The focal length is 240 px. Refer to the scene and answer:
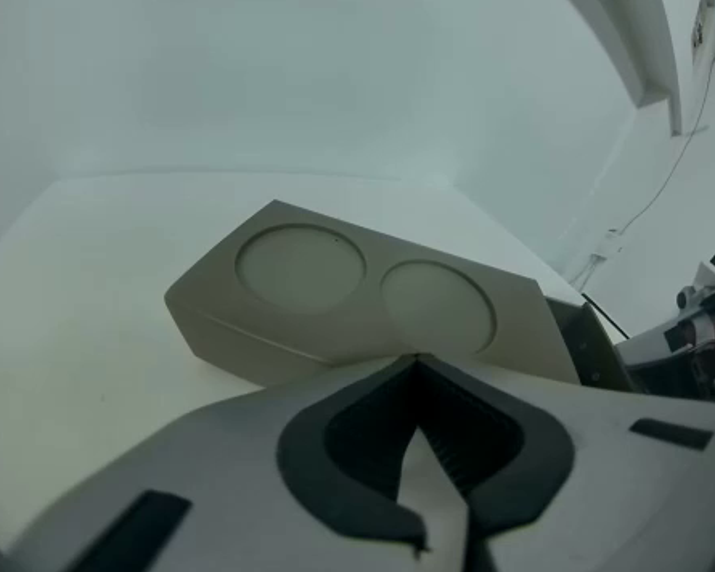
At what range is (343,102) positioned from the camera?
1.212 feet

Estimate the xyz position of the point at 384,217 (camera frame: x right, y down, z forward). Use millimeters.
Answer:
(45, -117, 403)

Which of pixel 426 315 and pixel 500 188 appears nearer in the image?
pixel 426 315

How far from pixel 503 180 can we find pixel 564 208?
22.54 inches

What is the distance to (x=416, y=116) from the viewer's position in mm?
415

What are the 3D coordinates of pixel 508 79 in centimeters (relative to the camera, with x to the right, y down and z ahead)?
(34.1, -49.0, 37.0)

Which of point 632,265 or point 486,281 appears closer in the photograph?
point 486,281

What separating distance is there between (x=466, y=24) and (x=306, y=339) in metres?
0.596

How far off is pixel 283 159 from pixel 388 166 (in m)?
0.223

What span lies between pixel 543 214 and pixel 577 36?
2.338ft

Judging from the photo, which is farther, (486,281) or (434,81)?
(434,81)

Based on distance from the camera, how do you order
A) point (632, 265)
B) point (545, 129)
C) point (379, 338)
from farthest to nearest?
1. point (632, 265)
2. point (545, 129)
3. point (379, 338)

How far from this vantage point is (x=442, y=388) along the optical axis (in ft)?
0.276

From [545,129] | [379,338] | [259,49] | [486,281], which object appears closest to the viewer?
[379,338]

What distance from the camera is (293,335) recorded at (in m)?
0.125

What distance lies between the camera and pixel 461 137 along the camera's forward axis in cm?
47.2

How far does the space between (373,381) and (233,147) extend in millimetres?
471

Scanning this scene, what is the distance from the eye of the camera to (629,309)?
1173 millimetres

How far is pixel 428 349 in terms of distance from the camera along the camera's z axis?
0.125 meters

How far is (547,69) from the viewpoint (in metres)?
0.351

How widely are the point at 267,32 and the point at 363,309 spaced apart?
0.444 meters

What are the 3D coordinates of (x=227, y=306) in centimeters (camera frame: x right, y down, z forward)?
(-7.1, 1.2, 13.1)

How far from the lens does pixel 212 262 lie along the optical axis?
145 millimetres
